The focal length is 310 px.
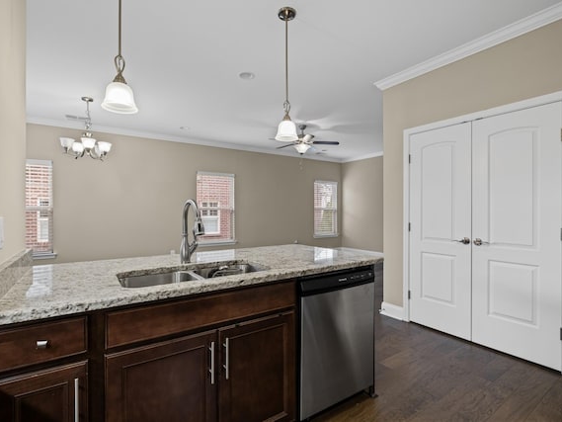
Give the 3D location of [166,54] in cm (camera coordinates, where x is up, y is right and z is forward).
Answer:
(155, -114, 306)

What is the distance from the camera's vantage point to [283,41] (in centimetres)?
284

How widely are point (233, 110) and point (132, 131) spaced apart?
226cm

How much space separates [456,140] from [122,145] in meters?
5.29

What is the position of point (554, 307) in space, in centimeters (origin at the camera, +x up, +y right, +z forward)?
(-77, 217, 251)

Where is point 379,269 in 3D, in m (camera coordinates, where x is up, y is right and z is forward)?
(-1.29, 2.18, 6.90)

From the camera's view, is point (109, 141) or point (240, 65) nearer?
point (240, 65)

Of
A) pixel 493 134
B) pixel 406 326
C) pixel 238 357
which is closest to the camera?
pixel 238 357

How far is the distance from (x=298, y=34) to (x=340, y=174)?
630 centimetres

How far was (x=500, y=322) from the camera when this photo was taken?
283 cm

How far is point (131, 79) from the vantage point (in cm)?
356

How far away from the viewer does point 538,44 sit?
2.60m

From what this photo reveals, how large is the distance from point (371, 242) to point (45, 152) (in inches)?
280

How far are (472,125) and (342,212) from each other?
5927 millimetres

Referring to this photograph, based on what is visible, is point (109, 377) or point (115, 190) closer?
point (109, 377)

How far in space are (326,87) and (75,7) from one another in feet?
8.63

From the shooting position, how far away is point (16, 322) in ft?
3.39

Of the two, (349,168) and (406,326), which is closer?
(406,326)

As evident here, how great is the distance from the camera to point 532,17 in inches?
100

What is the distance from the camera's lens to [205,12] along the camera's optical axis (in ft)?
7.99

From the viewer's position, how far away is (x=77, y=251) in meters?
5.17

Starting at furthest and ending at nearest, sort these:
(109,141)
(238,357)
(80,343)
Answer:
(109,141)
(238,357)
(80,343)

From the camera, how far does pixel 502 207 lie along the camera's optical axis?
2807mm
